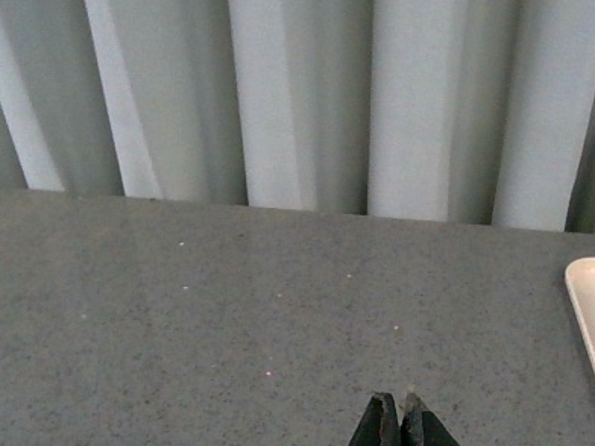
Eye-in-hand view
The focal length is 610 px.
From where this photo was taken, how far away is the spot at 483,386? Report lengths in inches. Round it. Don't use digits.

Sixteen inches.

Guess how far the spot at 62,25 is from the lens. Report lengths in inches. Round it. Don't use digits.

Twenty-four inches.

Which one is farther, camera-wise: the spot at 369,378 or the spot at 349,267?

The spot at 349,267.

Is the spot at 283,364 at a shallower depth than the spot at 272,282? True or false?

True.

